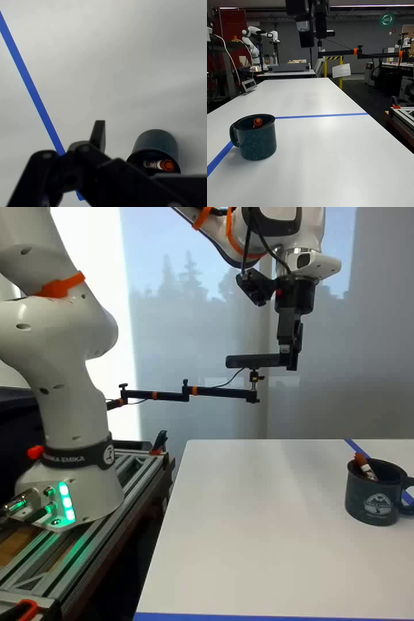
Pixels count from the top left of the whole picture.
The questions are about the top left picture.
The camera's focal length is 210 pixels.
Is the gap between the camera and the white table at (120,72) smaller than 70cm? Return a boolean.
true

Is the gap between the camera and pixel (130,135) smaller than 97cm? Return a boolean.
true

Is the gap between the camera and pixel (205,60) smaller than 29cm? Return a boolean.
false

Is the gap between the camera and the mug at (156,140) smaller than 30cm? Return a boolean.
false

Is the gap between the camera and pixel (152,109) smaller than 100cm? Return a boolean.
true

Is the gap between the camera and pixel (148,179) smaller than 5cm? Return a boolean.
false

